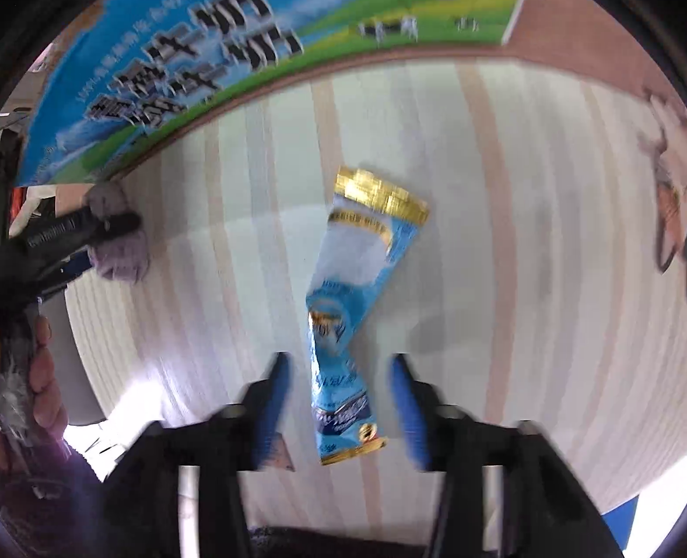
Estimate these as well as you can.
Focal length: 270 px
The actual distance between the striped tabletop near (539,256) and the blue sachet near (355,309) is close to 116mm.
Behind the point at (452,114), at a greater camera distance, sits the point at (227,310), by 65mm.
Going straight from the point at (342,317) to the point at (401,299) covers 40mm.
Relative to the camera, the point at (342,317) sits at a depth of 141mm.
